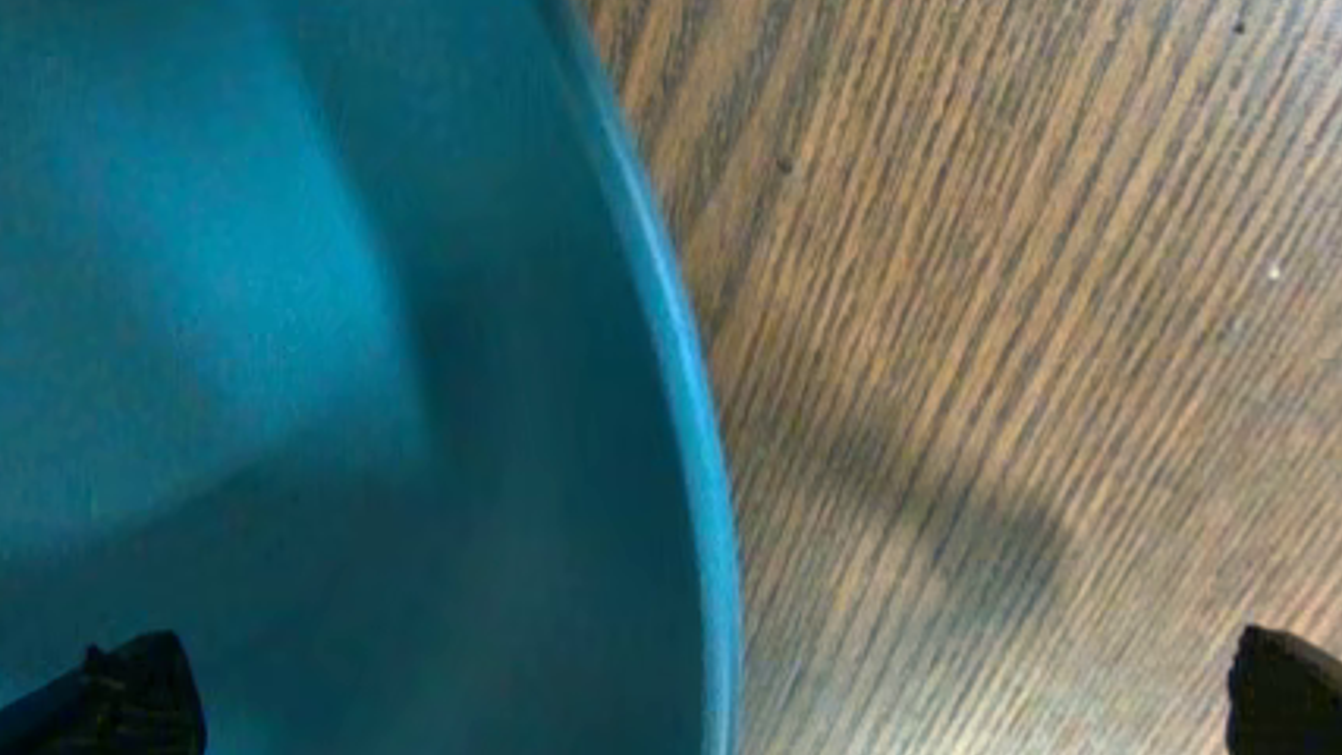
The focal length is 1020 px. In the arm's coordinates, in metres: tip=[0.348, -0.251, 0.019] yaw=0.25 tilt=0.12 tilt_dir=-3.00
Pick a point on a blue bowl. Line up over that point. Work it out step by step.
Blue bowl: pixel (193, 325)
Spot straight below the gripper: (717, 536)
Gap right in the picture ~ -0.059 m
Gap up in the picture ~ 0.023 m
Picture right, in the arm's axes = (cos(yaw), sin(yaw)) = (cos(0.25), sin(0.25)) = (0.969, 0.247)
Picture up, in the arm's axes = (-sin(yaw), cos(yaw)) = (-0.247, 0.969)
Move = gap right * picture right + gap up * picture up = -0.059 * (0.969, 0.247) + 0.023 * (-0.247, 0.969) = (-0.063, 0.008) m
New position = tip + move = (0.348, -0.251) + (-0.063, 0.008) = (0.285, -0.243) m
Distance to move = sqrt((-0.063)**2 + 0.008**2) = 0.064 m
Lined up to begin with (within 0.02 m)? 0.064 >= 0.02, so no
